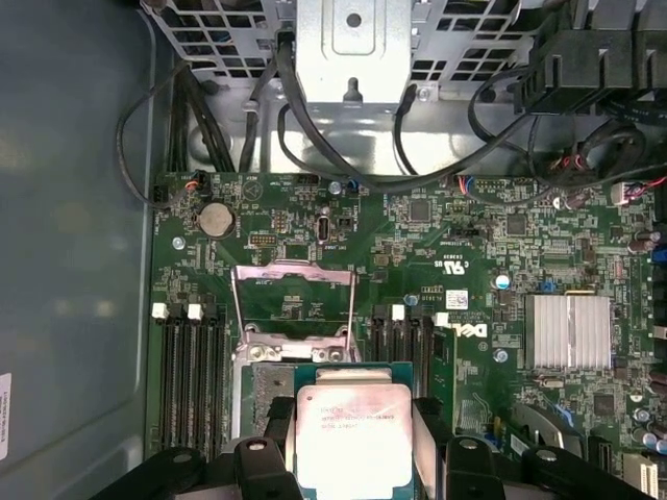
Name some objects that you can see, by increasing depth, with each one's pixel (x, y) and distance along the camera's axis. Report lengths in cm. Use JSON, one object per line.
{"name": "silver metal bracket", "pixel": [349, 52], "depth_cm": 17.2}
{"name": "black cable", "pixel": [649, 114], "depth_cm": 17.6}
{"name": "black cable", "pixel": [294, 97], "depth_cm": 18.4}
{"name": "black cable", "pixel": [124, 170], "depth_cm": 21.4}
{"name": "silver heat sink", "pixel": [572, 331], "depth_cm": 23.3}
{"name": "black memory slot", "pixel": [415, 326], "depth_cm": 23.5}
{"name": "black cable", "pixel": [478, 129], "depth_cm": 23.9}
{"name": "metal CPU socket bracket", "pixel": [254, 346], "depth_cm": 24.0}
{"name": "black memory slot", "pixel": [183, 375], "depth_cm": 24.3}
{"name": "black memory slot", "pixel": [220, 366], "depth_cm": 24.4}
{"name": "black memory slot", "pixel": [167, 368], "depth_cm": 24.4}
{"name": "black cable", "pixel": [545, 193], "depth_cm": 24.4}
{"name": "black memory slot", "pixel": [193, 329], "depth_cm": 24.5}
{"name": "black memory slot", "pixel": [175, 377], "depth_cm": 24.5}
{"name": "green computer motherboard", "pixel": [446, 280], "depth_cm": 24.7}
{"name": "black cable", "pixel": [286, 150], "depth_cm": 25.2}
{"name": "black cable", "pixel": [405, 105], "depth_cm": 25.6}
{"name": "black cable", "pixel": [207, 123], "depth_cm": 26.2}
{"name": "black cable", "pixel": [245, 161], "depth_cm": 26.5}

